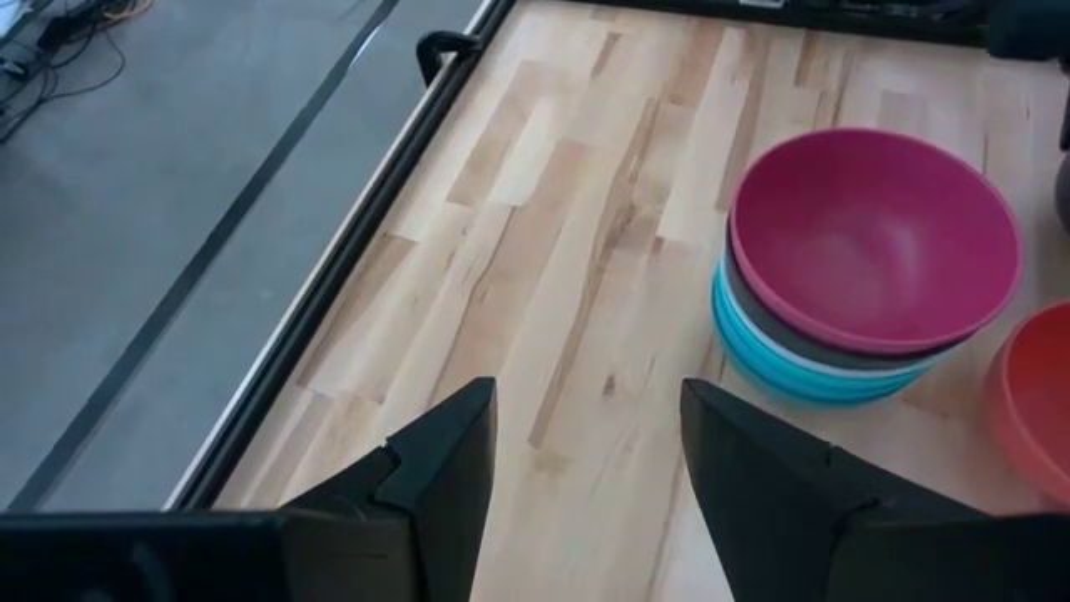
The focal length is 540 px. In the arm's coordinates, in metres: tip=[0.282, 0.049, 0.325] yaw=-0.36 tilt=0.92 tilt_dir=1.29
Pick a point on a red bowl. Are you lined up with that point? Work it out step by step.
Red bowl: pixel (878, 243)
Where the gripper would land, going straight down: (600, 578)
Gap right in the image: about 0.202 m
Gap up in the image: about 0.193 m
Image right, in the arm's axes = (cos(yaw), sin(yaw)) = (cos(-0.36), sin(-0.36)) = (0.936, -0.352)
Image up, in the arm's axes = (-sin(yaw), cos(yaw)) = (0.352, 0.936)
Move = gap right * image right + gap up * image up = 0.202 * (0.936, -0.352) + 0.193 * (0.352, 0.936) = (0.257, 0.110) m
New position = tip + move = (0.282, 0.049) + (0.257, 0.110) = (0.539, 0.159) m
Length of the move = sqrt(0.257^2 + 0.110^2) = 0.280 m
Lined up (within 0.02 m)? 0.280 >= 0.02, so no
